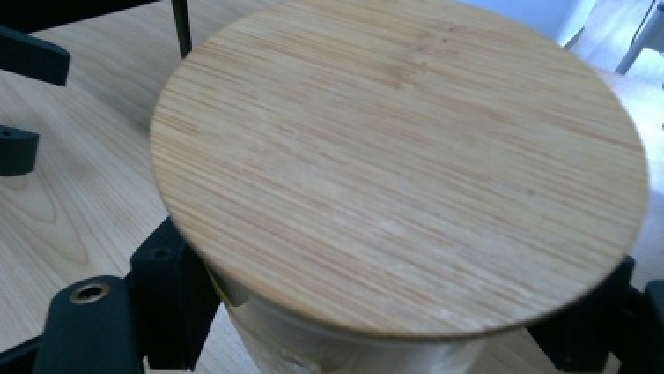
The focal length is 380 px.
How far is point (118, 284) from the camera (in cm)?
6.6
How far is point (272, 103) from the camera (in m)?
0.049
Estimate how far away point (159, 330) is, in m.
0.070
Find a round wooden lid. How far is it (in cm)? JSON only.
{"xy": [398, 156], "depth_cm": 4.3}
